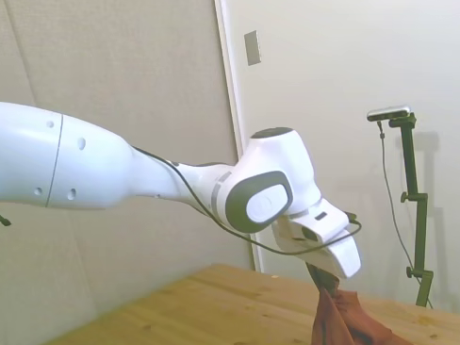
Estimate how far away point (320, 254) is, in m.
0.642
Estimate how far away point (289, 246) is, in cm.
72.1
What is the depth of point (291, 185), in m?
0.577
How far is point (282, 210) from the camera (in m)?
0.564
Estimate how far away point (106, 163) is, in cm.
41.8
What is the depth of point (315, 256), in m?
0.661
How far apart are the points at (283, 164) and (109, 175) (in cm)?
24.8
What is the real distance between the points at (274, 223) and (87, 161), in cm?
38.1
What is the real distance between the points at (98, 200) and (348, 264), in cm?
37.7
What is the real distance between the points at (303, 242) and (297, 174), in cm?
14.7
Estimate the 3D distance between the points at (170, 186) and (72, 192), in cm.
18.8
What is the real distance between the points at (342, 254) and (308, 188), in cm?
11.8
